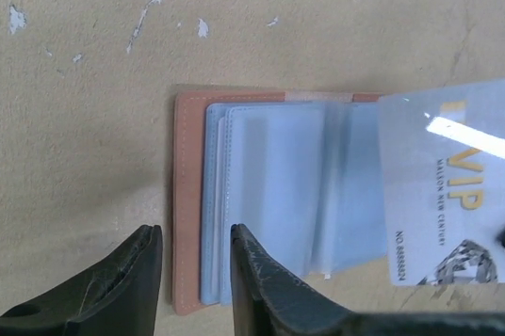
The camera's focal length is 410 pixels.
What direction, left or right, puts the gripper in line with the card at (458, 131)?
Easy: right.
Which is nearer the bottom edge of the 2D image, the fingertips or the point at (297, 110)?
The fingertips are nearer the bottom of the 2D image than the point at (297, 110).
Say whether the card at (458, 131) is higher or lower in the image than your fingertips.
The card at (458, 131) is higher in the image.
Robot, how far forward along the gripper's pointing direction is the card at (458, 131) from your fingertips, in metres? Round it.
0.03 metres more.
